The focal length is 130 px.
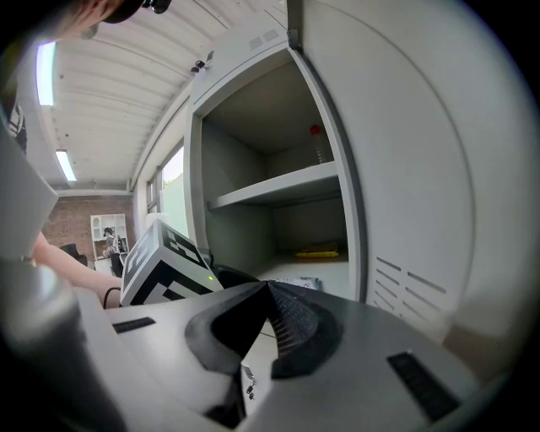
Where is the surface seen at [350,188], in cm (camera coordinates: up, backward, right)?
(2.5, -10.0, 7.0)

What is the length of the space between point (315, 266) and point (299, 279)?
12.0 cm

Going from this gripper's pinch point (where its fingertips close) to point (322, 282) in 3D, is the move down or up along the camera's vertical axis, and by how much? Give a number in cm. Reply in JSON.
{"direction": "down", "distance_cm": 8.6}

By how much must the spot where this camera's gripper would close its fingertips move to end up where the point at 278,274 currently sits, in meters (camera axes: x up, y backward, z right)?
(-0.099, -0.209, 0.027)

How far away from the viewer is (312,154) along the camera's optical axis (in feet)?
1.570

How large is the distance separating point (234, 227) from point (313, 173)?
248 millimetres

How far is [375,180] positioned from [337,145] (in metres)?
0.050

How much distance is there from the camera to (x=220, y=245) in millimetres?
281

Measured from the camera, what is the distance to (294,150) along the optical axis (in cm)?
51.3

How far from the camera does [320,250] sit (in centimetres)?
39.9

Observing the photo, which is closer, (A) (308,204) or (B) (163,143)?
(A) (308,204)

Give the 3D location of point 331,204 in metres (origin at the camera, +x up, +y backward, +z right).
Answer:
(0.046, -0.467, 0.237)

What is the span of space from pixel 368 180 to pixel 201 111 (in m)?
0.346

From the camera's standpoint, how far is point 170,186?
1830 mm

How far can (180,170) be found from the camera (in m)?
1.659

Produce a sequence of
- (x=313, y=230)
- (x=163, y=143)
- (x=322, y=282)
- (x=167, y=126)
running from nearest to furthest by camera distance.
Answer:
(x=322, y=282) → (x=313, y=230) → (x=167, y=126) → (x=163, y=143)

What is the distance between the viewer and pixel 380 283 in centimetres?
8.0

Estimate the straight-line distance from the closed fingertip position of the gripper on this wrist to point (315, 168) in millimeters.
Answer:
152

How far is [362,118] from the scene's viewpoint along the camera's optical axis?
0.068 metres

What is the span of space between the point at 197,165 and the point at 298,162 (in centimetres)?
40.8

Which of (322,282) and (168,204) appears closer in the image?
(322,282)

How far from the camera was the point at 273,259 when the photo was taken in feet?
1.485

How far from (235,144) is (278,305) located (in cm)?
43.5

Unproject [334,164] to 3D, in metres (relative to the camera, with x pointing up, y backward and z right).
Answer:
(0.071, -0.154, 0.086)

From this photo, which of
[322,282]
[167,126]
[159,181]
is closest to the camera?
[322,282]

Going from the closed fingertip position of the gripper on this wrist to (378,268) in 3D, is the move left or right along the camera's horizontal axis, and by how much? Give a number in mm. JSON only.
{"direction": "right", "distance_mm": 98}
